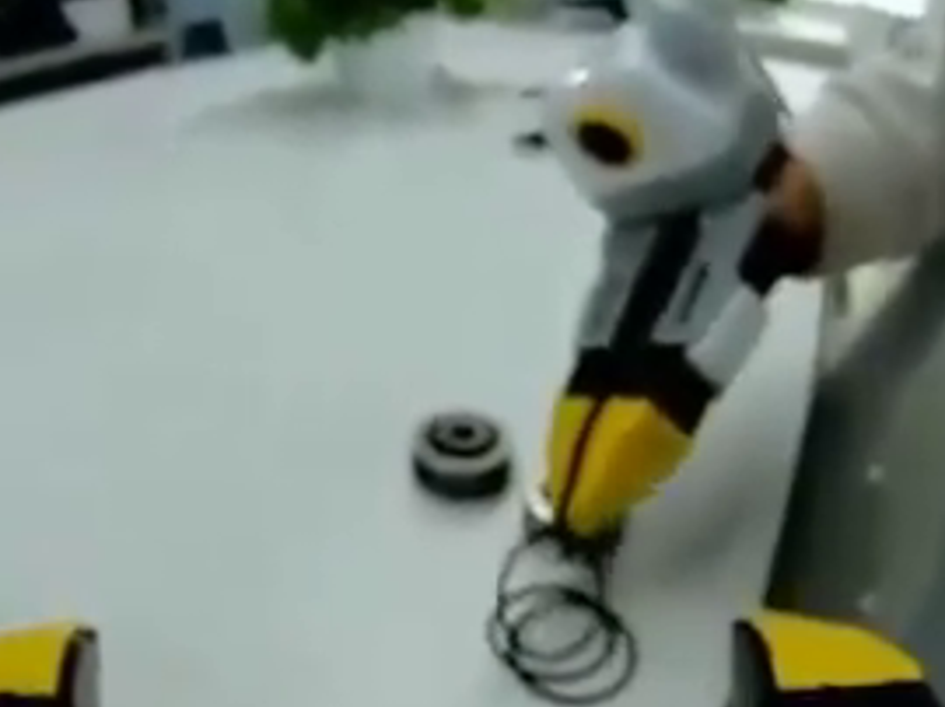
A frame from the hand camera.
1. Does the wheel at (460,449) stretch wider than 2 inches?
No.
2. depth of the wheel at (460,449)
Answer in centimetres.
29.9 centimetres.
